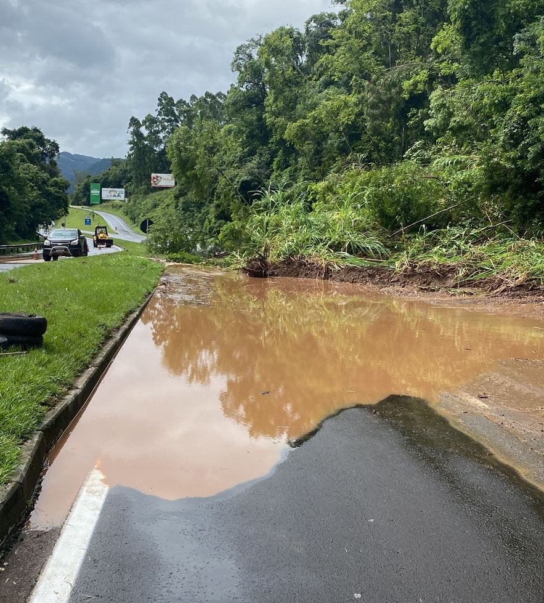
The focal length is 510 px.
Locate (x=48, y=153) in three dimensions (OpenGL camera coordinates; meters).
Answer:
(-26.89, 17.83, -61.38)

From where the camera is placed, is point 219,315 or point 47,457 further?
point 219,315

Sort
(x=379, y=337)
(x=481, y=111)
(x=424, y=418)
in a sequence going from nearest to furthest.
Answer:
(x=424, y=418)
(x=379, y=337)
(x=481, y=111)

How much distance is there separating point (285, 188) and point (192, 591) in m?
40.1

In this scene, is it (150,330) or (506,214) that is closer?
(150,330)

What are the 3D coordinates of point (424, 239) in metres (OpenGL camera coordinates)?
(4.98, 2.01, -16.59)

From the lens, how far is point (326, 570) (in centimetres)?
262

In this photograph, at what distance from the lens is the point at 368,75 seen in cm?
4269

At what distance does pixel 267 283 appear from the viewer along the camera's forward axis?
17.2 metres

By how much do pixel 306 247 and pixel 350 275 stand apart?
8.39 feet

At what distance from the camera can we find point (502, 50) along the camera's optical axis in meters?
25.3

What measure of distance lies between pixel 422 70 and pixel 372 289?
2356 cm

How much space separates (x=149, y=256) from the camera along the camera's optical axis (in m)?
26.8

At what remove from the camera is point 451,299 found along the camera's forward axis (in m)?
12.7

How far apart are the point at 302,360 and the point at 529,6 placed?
2480cm

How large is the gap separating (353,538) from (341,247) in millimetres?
15787

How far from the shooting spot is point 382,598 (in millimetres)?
2428

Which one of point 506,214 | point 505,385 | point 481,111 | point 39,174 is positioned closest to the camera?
point 505,385

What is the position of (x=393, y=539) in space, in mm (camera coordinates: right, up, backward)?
(690, -1352, -2895)

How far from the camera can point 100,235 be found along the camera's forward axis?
4969 cm

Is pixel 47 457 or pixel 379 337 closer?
pixel 47 457

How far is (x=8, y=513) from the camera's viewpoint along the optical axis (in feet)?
9.84

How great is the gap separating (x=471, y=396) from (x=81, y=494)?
3.99 m
